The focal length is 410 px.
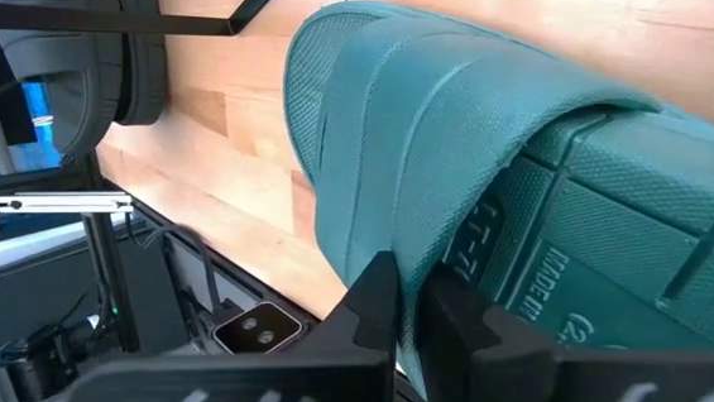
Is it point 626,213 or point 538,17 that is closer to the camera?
point 626,213

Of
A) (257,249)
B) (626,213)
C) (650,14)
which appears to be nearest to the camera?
(626,213)

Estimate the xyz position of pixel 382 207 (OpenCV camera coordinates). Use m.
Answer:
(0.007, 0.002, 0.107)

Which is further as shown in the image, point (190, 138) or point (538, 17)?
point (190, 138)

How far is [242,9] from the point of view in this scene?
233 mm

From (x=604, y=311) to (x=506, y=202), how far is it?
0.108 feet

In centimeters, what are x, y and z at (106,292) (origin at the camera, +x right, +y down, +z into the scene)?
(-37.3, 13.7, 62.0)

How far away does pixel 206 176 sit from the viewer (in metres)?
0.322

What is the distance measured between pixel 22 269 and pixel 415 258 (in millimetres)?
3292

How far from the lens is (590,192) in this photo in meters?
0.087

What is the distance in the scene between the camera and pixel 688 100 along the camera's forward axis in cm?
10.6

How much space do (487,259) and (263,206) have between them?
19.2 cm

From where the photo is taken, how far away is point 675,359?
35 millimetres

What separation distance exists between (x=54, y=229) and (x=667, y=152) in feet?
12.389

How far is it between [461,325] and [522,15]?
108 mm

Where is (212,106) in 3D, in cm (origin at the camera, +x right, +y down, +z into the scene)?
(-10.0, -6.5, 28.8)

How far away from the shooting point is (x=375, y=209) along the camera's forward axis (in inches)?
4.28

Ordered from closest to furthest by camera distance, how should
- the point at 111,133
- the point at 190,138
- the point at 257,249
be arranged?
the point at 257,249, the point at 190,138, the point at 111,133

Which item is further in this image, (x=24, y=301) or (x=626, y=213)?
(x=24, y=301)

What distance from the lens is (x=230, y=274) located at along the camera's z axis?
1.089ft

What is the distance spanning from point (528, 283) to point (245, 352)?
186mm

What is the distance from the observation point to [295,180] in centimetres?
24.0

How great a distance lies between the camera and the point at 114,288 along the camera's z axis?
2.019ft
